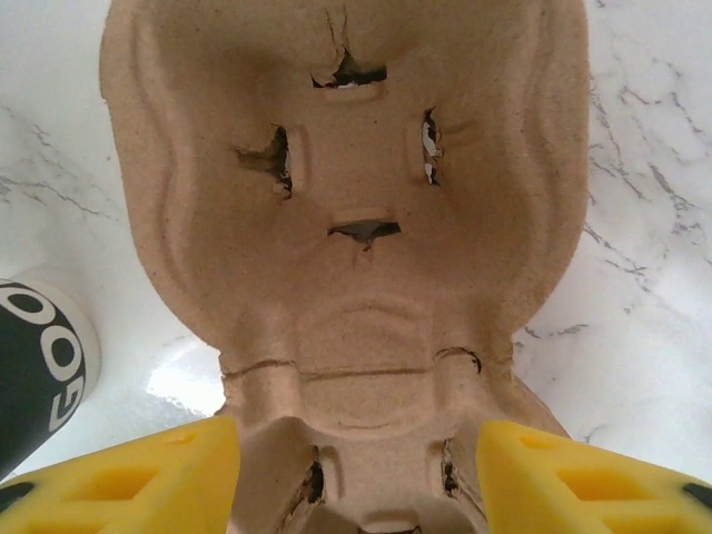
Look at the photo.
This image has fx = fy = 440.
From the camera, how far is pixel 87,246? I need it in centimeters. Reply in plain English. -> The distance from the camera to pixel 87,246 is 17.0 centimeters.
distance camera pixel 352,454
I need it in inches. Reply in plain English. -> In this image, the depth of pixel 352,454 is roughly 4.8 inches.
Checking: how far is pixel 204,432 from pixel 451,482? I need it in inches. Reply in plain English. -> The distance separating pixel 204,432 and pixel 451,482 is roughly 2.6 inches.
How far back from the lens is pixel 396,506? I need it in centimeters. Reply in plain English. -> In this image, the depth of pixel 396,506 is roughly 12.0 centimeters.
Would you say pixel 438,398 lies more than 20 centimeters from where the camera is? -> no
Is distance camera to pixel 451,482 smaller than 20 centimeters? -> yes
